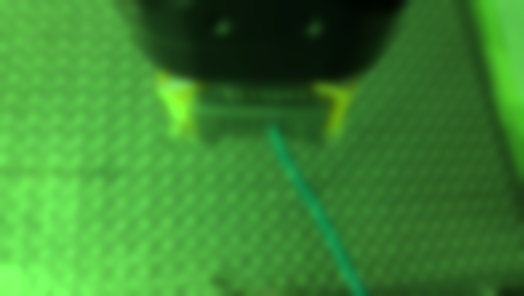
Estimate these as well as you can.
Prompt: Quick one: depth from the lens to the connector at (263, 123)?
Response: 12.0 centimetres

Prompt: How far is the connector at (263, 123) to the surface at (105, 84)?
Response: 29.4 centimetres

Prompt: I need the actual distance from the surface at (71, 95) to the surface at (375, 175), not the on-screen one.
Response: 31.7 centimetres

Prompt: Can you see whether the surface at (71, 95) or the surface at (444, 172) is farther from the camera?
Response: The surface at (444, 172)

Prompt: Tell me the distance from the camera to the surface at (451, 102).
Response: 45.2 centimetres

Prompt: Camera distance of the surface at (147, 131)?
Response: 35.9 centimetres

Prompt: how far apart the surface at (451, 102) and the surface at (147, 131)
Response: 35.5 centimetres

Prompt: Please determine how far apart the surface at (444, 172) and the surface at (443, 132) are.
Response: 4.8 centimetres

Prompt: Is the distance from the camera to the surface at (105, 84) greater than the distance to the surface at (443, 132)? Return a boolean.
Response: False

